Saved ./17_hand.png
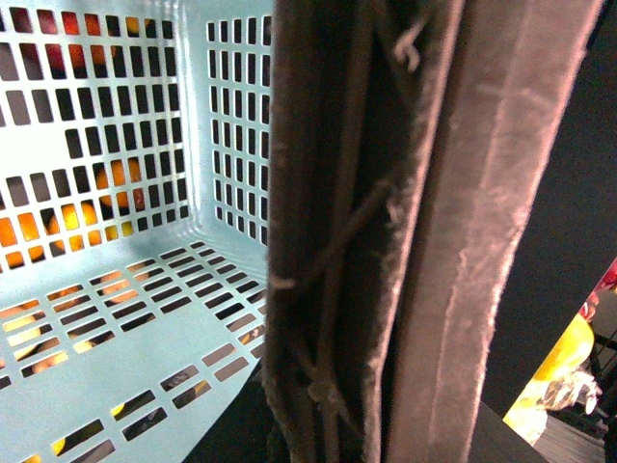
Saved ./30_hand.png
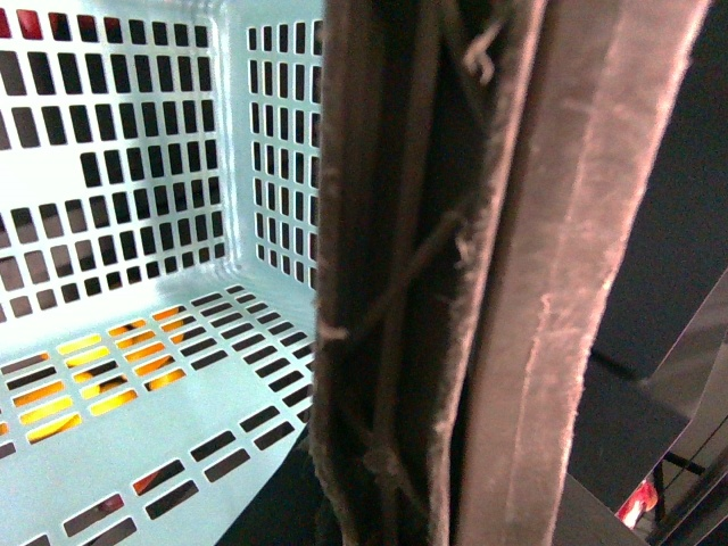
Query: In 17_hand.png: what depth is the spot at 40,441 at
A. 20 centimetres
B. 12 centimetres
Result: A
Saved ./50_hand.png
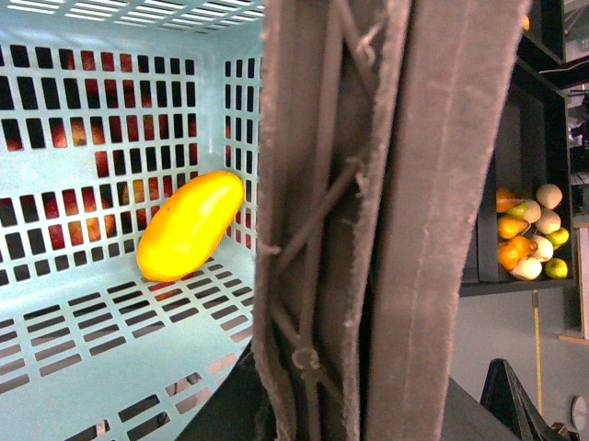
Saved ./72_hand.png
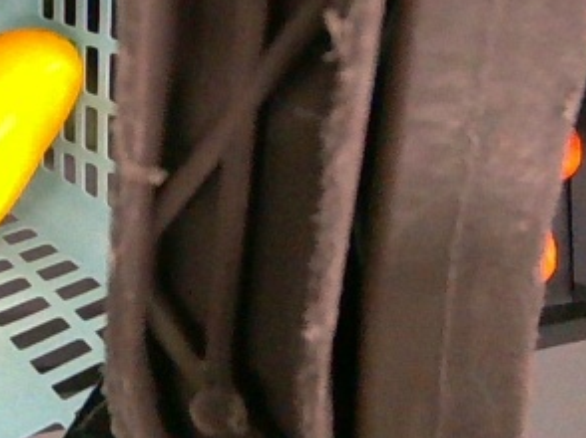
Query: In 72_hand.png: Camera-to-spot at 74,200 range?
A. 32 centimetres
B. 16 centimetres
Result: A
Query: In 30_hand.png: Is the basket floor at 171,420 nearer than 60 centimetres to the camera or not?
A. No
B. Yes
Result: B
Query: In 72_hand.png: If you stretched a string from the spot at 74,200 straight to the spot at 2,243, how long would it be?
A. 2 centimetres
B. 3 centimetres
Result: B
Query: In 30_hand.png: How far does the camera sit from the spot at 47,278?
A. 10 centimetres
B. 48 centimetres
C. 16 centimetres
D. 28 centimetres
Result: D
